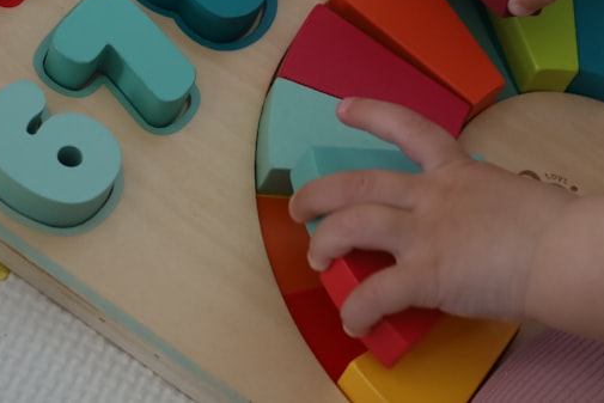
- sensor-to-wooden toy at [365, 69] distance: 60.7 centimeters
